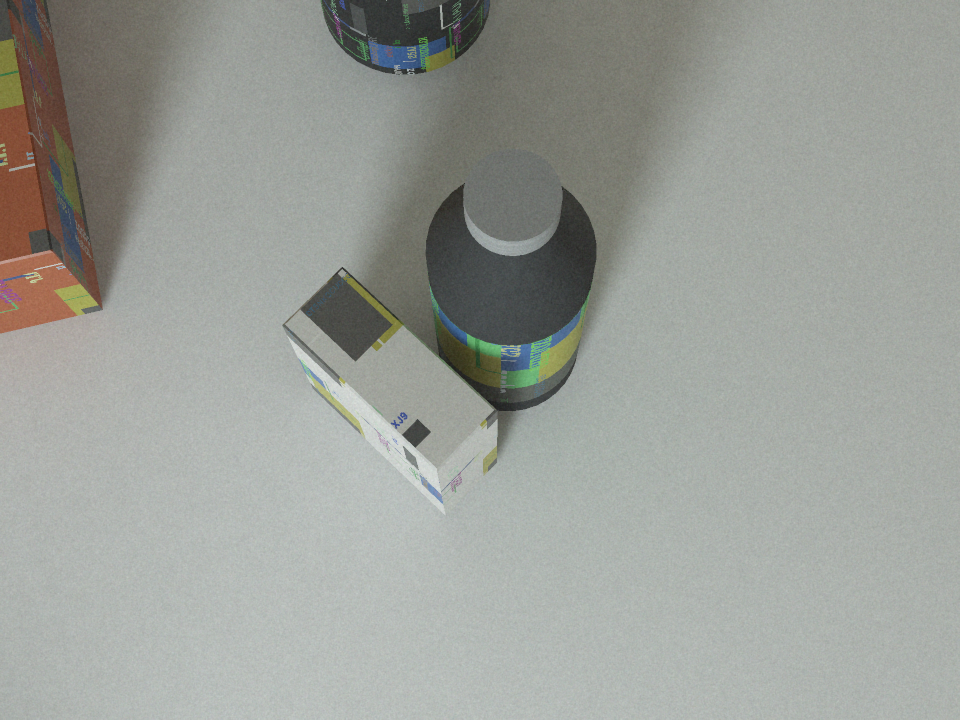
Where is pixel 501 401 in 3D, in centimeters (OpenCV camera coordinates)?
(0.8, 1.6, 58.5)

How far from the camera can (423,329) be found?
2.004 feet

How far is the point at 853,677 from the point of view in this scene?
57.3 cm

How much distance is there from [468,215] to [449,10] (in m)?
0.173

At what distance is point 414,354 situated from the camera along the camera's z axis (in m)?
0.512

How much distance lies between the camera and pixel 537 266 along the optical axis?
0.470 meters

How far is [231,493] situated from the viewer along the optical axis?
0.594 m

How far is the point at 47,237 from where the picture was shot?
1.788 feet

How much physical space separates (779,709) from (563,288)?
199 millimetres

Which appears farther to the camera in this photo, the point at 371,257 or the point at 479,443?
the point at 371,257

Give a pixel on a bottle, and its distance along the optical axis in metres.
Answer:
(511, 279), 0.472 metres

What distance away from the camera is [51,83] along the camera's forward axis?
61.7 cm

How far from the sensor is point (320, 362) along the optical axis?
1.687ft

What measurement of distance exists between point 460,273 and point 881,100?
25.0 cm

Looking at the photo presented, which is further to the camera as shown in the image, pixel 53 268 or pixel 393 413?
pixel 53 268

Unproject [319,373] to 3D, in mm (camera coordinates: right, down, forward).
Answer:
(-58, 5, 543)

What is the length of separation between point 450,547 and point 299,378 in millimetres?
92

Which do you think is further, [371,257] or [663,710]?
[371,257]
